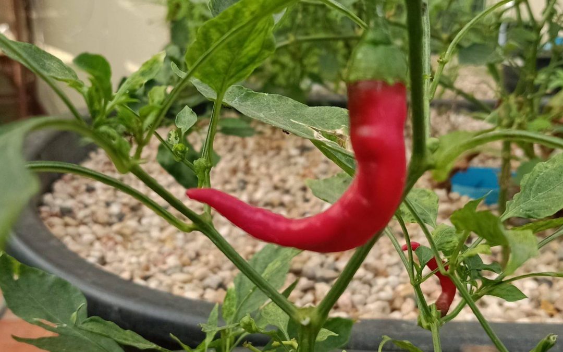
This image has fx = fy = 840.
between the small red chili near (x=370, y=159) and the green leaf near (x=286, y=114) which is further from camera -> I'd go with the green leaf.
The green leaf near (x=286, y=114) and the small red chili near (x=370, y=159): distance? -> 5.2 centimetres
